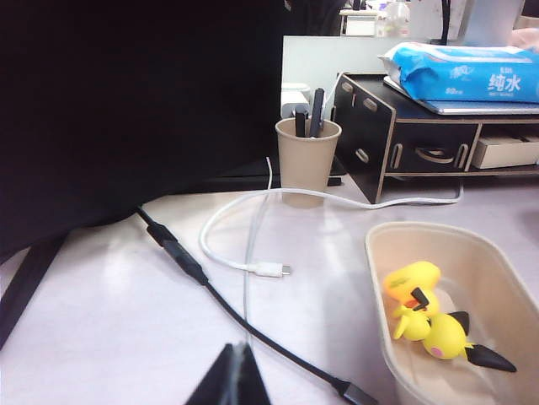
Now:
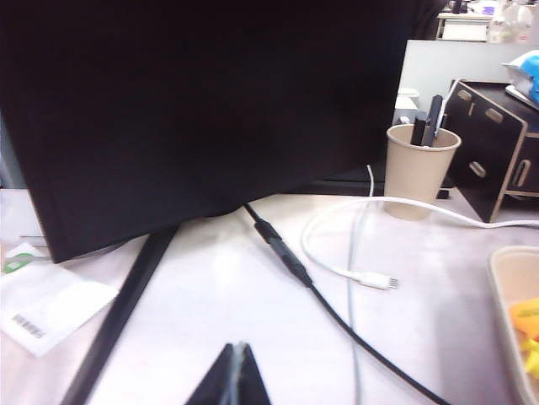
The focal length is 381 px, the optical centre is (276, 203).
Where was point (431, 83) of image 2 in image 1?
[319, 77]
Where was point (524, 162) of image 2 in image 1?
[397, 146]
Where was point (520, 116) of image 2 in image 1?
[390, 103]
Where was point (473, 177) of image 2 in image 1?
[360, 163]
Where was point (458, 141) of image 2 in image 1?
[339, 130]
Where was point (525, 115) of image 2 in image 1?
[397, 102]
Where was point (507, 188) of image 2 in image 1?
[386, 171]
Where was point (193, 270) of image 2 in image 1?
[80, 283]
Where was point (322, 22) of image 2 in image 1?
[191, 19]
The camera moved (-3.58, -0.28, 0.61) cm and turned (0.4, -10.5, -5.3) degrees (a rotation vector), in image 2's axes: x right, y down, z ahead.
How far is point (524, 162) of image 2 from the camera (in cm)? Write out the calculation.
In image 1: (397, 146)
Lens distortion: small
Corrected for the turn = (397, 146) rotated by (-0.4, 10.5, 5.3) degrees = (485, 160)
Disparity in x = 485 − 524 = -39 px
Pixels from centre = 485 − 276 = 209 px
Depth = (focal length × move right − pixels from centre × move ahead) / disparity = (381 × (-3.58) − 209 × 0.61) / (-39) = (-1363.98 − 127.49) / (-39) = -1491.47 / (-39) = 38.2 cm
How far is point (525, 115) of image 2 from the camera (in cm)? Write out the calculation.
In image 1: (397, 102)
Lens distortion: small
Corrected for the turn = (397, 102) rotated by (-0.4, 10.5, 5.3) degrees = (489, 113)
Disparity in x = 489 − 525 = -36 px
Pixels from centre = 489 − 276 = 213 px
Depth = (focal length × move right − pixels from centre × move ahead) / disparity = (381 × (-3.58) − 213 × 0.61) / (-36) = (-1363.98 − 129.93) / (-36) = -1493.91 / (-36) = 41.5 cm
